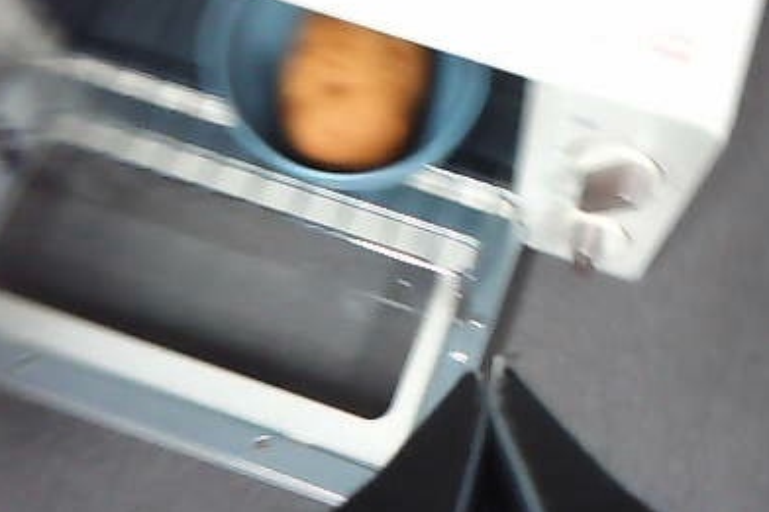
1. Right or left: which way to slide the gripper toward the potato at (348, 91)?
left
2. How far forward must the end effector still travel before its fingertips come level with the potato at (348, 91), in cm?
26.5 cm
